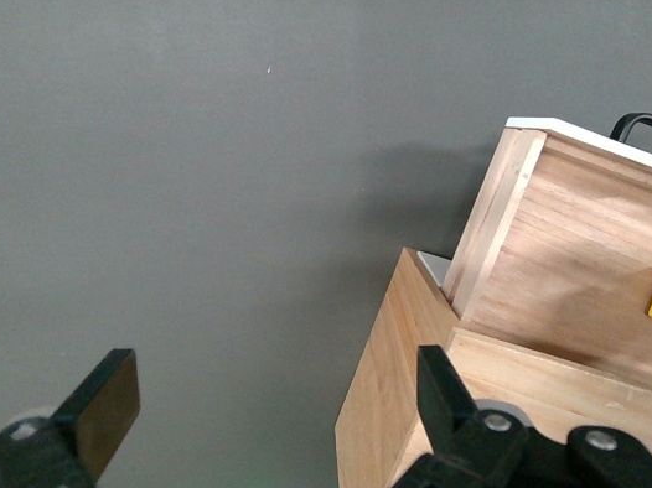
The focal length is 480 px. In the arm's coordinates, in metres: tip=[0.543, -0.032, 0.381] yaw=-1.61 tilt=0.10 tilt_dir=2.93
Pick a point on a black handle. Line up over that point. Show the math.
Black handle: pixel (630, 120)
Where the gripper would land: (306, 188)
Gap right in the picture ≈ 0.268 m
Gap up in the picture ≈ 0.075 m
Picture right, in the arm's axes = (cos(yaw), sin(yaw)) = (cos(-1.61), sin(-1.61)) = (-0.039, -0.999)
Picture up, in the arm's axes = (-sin(yaw), cos(yaw)) = (0.999, -0.039)
Move = gap right × picture right + gap up × picture up = 0.268 × (-0.039, -0.999) + 0.075 × (0.999, -0.039) = (0.064, -0.271) m
Target = tip + move = (0.543, -0.032) + (0.064, -0.271) = (0.607, -0.303) m
Distance to move = √(0.064² + (-0.271)²) = 0.278 m
Lined up to begin with (within 0.02 m)? 0.278 ≥ 0.02, so no
